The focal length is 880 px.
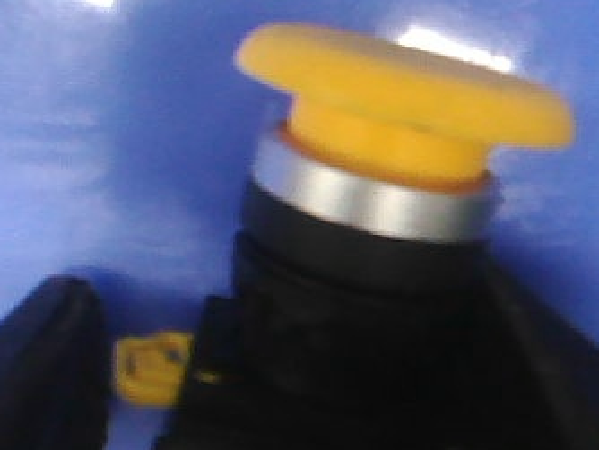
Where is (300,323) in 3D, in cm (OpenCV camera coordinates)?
(0.0, 1.1, 10.1)

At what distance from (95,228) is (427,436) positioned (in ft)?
0.17

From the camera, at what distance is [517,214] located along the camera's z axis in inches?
4.74

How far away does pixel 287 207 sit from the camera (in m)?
0.10

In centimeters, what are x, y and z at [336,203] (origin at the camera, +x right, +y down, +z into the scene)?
(0.4, -0.2, 9.7)

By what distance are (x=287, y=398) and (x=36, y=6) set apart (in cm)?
5.9

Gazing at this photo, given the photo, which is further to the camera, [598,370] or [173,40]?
[173,40]

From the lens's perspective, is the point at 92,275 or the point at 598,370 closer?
the point at 598,370

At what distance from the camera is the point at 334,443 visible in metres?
0.10

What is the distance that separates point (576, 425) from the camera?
0.277 ft

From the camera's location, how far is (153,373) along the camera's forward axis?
0.12m

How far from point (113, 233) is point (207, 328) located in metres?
0.02

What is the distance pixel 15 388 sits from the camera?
9.2 centimetres

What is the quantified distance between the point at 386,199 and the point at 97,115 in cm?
4.3

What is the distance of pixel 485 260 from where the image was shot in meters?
0.11

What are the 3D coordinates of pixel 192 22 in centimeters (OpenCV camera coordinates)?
(-1.4, -2.7, 11.4)

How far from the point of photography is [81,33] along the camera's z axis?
0.11m

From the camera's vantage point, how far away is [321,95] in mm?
95

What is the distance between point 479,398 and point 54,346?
5.0 centimetres

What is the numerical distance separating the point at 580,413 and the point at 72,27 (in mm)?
76
